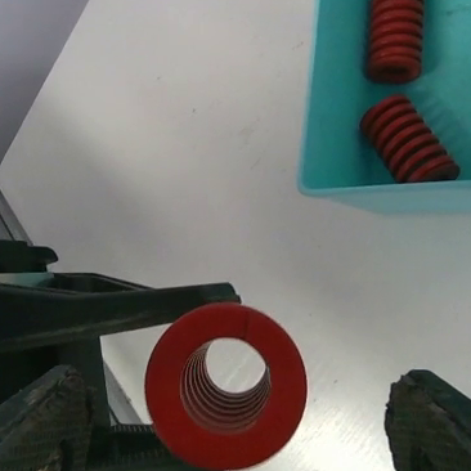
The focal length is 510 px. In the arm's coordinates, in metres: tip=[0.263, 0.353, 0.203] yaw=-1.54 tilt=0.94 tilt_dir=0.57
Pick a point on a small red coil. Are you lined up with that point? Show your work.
Small red coil: at (216, 429)
Where the gripper would land if lowered straight down: (292, 392)
Error right in the picture ≈ -0.016 m
Error up in the picture ≈ -0.009 m
Picture right, in the arm's axes = (cos(yaw), sin(yaw)) = (cos(-1.54), sin(-1.54)) = (0.031, -1.000)
Picture up, in the arm's axes = (-sin(yaw), cos(yaw)) = (1.000, 0.031)
Move = error right × picture right + error up × picture up = -0.016 × (0.031, -1.000) + (-0.009) × (1.000, 0.031) = (-0.009, 0.016) m
Target = tip + move = (0.263, 0.353) + (-0.009, 0.016) = (0.254, 0.369) m
Distance to move = √((-0.009)² + 0.016²) = 0.018 m
Lined up (within 0.02 m)? 0.018 < 0.02, so yes
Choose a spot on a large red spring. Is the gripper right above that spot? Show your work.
Large red spring: at (413, 155)
Where the gripper would land if lowered straight down: (292, 392)
Error right in the picture ≈ 0.000 m
Error up in the picture ≈ 0.109 m
Picture right, in the arm's axes = (cos(yaw), sin(yaw)) = (cos(-1.54), sin(-1.54)) = (0.031, -1.000)
Picture up, in the arm's axes = (-sin(yaw), cos(yaw)) = (1.000, 0.031)
Move = error right × picture right + error up × picture up = 0.000 × (0.031, -1.000) + 0.109 × (1.000, 0.031) = (0.109, 0.003) m
Target = tip + move = (0.263, 0.353) + (0.109, 0.003) = (0.372, 0.356) m
Distance to move = √(0.109² + 0.003²) = 0.109 m
Lined up (within 0.02 m)? 0.109 ≥ 0.02, so no
